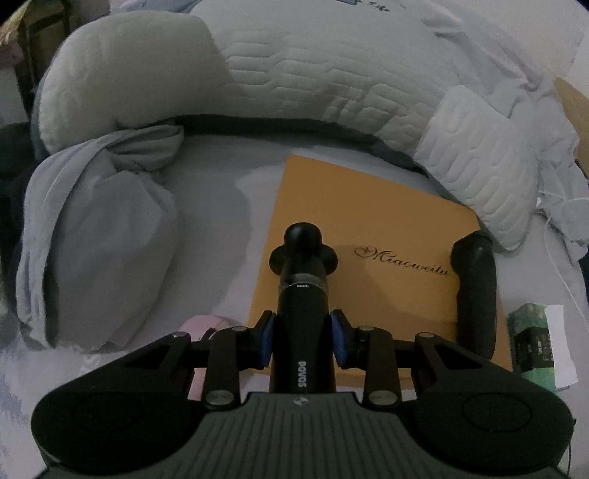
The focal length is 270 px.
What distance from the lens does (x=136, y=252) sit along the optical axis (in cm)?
19.0

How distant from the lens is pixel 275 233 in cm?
25.0

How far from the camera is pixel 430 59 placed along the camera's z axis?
0.941ft

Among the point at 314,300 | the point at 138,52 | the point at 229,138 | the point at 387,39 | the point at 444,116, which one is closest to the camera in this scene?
the point at 314,300

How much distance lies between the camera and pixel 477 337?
19.7 centimetres

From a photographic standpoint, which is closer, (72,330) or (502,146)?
(72,330)

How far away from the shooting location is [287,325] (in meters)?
0.121

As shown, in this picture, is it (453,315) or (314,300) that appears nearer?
(314,300)

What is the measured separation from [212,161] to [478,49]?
661 millimetres

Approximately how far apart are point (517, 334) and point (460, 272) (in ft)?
0.503

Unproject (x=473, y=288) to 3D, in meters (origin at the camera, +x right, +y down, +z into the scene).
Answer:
(0.159, 0.033, 0.221)

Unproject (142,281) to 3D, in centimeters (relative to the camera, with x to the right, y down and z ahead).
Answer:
(-13.5, 2.4, 20.3)

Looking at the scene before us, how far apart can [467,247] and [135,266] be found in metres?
0.309

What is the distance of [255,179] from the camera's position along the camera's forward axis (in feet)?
1.117

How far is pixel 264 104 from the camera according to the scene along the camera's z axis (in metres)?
0.318

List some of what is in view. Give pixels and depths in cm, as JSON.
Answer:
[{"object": "orange box lid", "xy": [368, 228], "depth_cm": 27.4}]

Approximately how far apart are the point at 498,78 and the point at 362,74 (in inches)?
18.11

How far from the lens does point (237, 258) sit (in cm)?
27.8
